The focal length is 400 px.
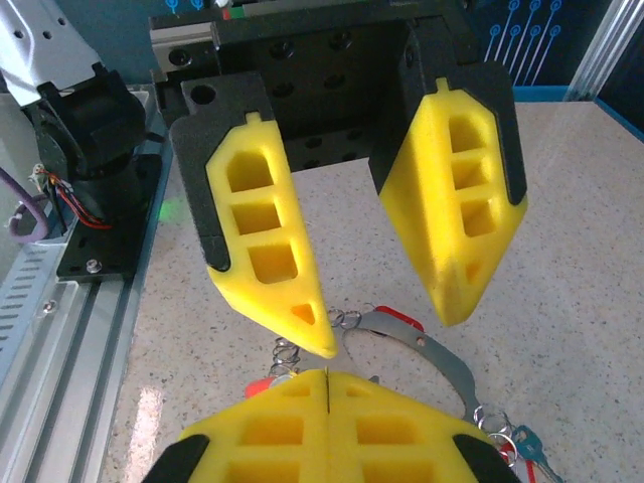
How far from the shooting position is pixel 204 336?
0.342m

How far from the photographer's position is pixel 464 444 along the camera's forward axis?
2.38 inches

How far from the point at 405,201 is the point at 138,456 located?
26.9 centimetres

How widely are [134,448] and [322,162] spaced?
254mm

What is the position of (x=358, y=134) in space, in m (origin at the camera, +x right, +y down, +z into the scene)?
(0.013, -0.041, 0.147)

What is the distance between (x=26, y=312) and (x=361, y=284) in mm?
307

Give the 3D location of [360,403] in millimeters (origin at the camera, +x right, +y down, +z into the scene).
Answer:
(7, 30, 75)

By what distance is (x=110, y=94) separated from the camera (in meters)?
0.340

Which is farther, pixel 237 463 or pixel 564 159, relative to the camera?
pixel 564 159

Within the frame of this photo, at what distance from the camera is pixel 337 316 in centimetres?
36.2

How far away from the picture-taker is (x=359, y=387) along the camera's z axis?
82 mm

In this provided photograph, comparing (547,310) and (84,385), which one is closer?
(84,385)

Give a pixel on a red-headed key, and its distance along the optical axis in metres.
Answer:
(396,315), 0.362 metres

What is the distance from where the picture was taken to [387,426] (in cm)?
7.2

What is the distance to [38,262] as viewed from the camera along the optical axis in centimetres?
38.8

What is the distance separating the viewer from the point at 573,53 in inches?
27.95

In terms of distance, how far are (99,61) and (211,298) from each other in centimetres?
22.7

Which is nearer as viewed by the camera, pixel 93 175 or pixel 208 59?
pixel 208 59
